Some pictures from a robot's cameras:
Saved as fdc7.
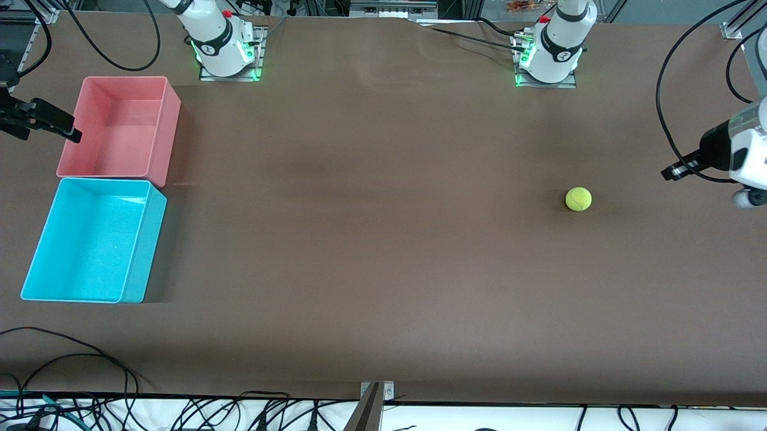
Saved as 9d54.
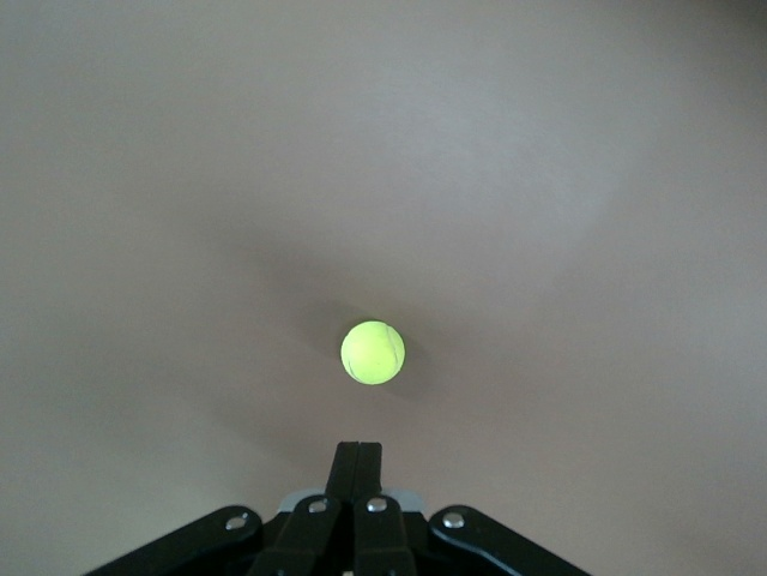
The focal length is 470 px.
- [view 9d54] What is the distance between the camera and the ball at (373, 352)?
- 19.1 in
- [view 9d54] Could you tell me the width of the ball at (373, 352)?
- 2.7 in
